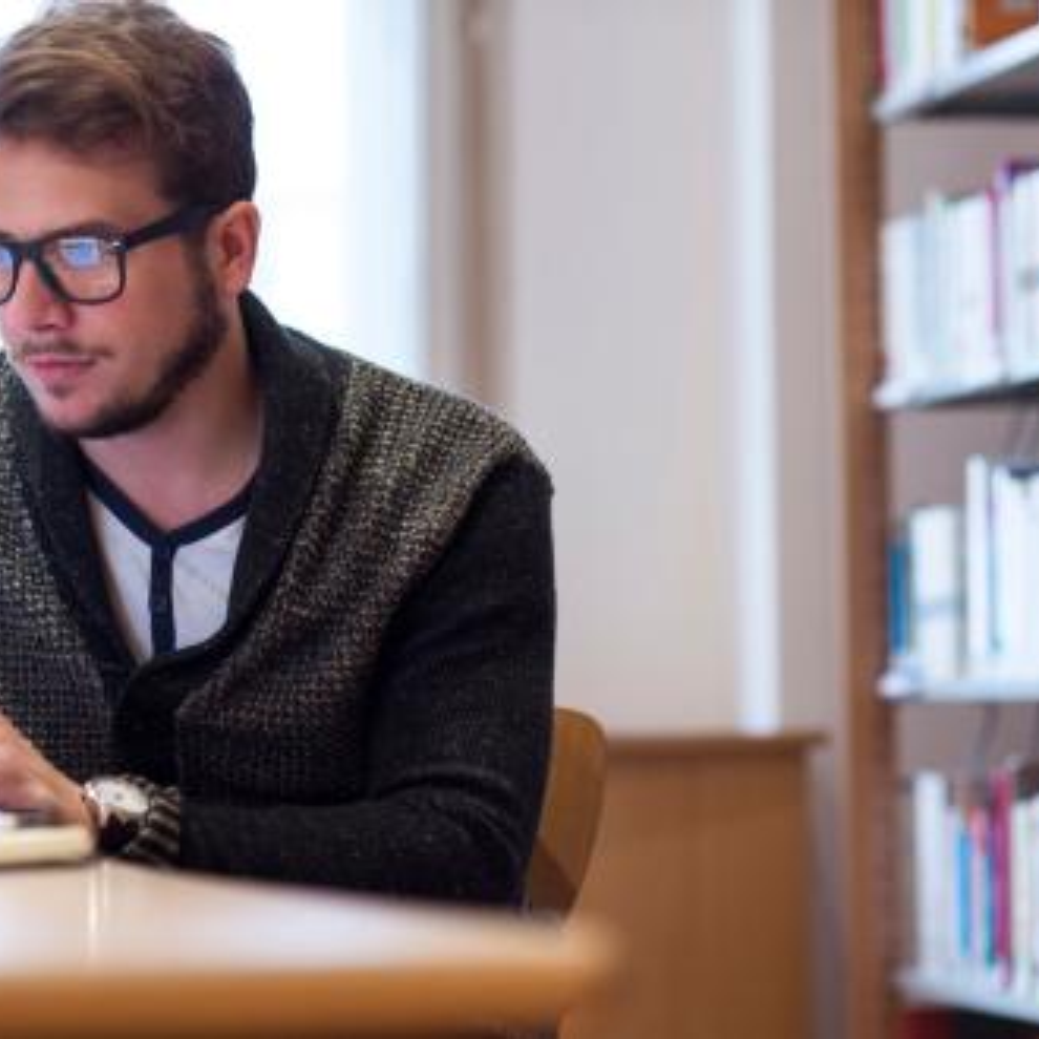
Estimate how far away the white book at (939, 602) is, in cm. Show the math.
Opposite edges: (933, 505), (937, 678)
Physical size ≈ 21.7 cm
Apparent size = √((937 − 933)² + (678 − 505)²) = 173 px
Focal length ≈ 2840 px
Depth = focal length × physical size ÷ apparent size = 2840 × 21.7 ÷ 173 = 356.2 cm
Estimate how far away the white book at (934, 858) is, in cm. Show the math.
Opposite edges: (931, 771), (930, 970)
Physical size ≈ 25.4 cm
Apparent size = √((931 − 930)² + (970 − 771)²) = 199 px
Depth = focal length × physical size ÷ apparent size = 2840 × 25.4 ÷ 199 = 362.5 cm
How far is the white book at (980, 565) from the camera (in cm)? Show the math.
Opposite edges: (976, 454), (981, 674)
Physical size ≈ 27.0 cm
Apparent size = √((981 − 976)² + (674 − 454)²) = 220 px
Depth = focal length × physical size ÷ apparent size = 2840 × 27.0 ÷ 220 = 348.5 cm
